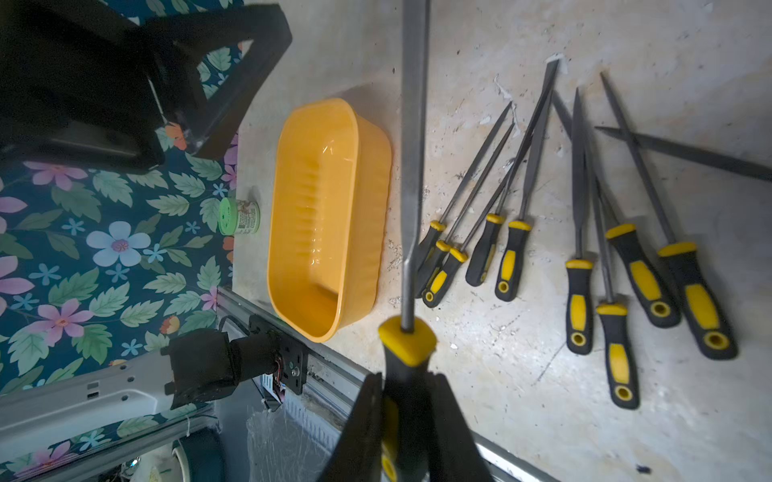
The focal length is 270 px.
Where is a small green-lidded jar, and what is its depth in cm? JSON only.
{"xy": [239, 213], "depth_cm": 49.5}
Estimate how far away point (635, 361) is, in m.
0.178
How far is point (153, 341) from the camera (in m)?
0.598
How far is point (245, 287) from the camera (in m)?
0.563
